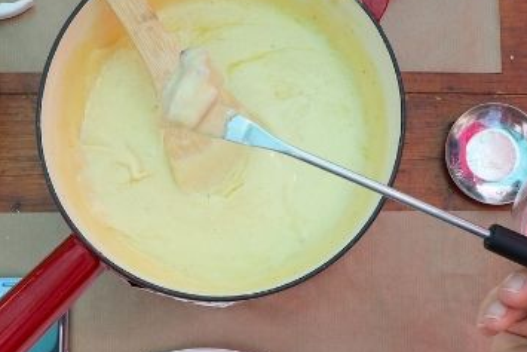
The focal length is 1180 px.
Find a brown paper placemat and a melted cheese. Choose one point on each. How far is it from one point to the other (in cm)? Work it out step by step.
Brown paper placemat: pixel (313, 340), depth ≈ 79.4 cm
Melted cheese: pixel (254, 184), depth ≈ 72.8 cm
Gap across the image ≈ 11.0 cm
Depth gap = 79.4 - 72.8 = 6.6 cm
Straight-line distance = √(gap across the image² + depth gap²) = √(11.0² + 6.6²) = 12.8 cm
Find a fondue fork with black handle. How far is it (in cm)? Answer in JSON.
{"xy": [493, 238], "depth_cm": 59.9}
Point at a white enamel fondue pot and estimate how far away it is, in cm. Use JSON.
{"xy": [63, 168], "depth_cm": 69.6}
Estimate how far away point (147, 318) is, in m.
0.794
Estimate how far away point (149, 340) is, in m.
0.792
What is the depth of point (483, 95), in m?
0.811
